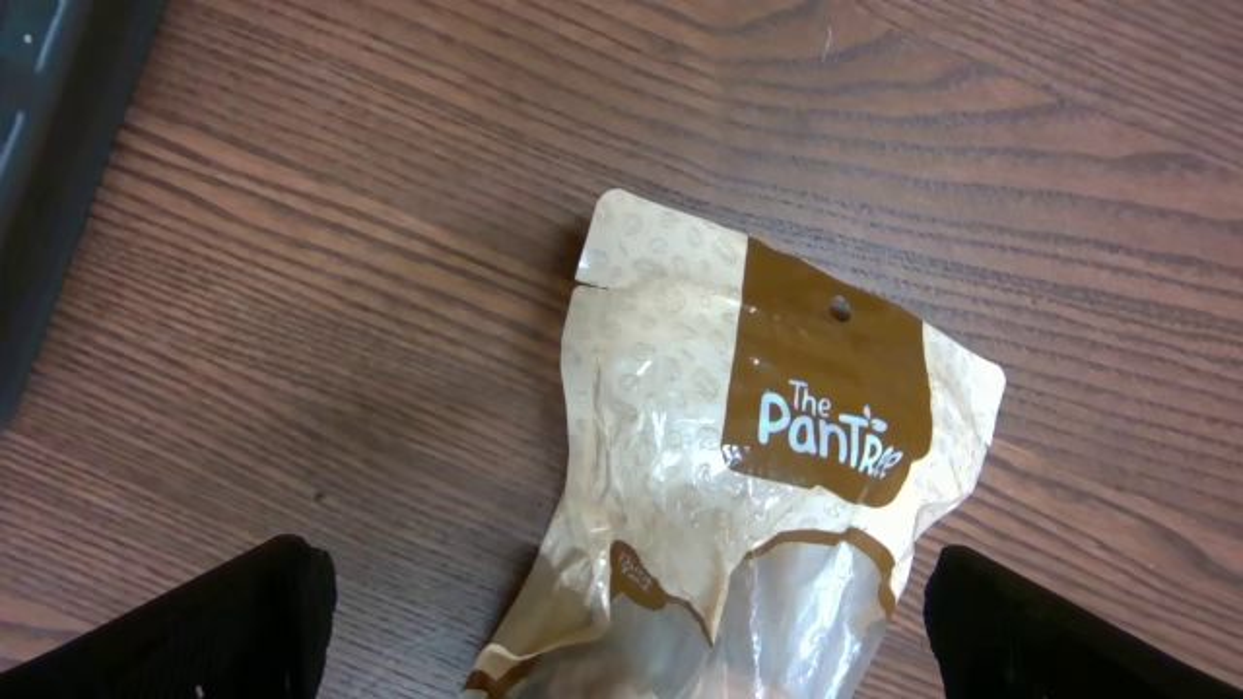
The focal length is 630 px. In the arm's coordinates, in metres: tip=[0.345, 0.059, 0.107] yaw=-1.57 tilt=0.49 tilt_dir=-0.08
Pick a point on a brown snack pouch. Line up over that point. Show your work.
Brown snack pouch: at (783, 410)
Going straight down, the gripper lands at: (607, 492)
Gap right in the image: about 0.044 m
Gap up in the image: about 0.022 m
Image right, in the arm's axes = (cos(yaw), sin(yaw)) = (cos(-1.57), sin(-1.57)) = (0.001, -1.000)
Image up, in the arm's axes = (-sin(yaw), cos(yaw)) = (1.000, 0.001)
Move = gap right * image right + gap up * image up = 0.044 * (0.001, -1.000) + 0.022 * (1.000, 0.001) = (0.022, -0.044) m
Target = tip + move = (0.345, 0.059) + (0.022, -0.044) = (0.367, 0.015) m
Length of the move = sqrt(0.022^2 + (-0.044)^2) = 0.049 m
Already lined up (within 0.02 m)? 0.049 >= 0.02, so no
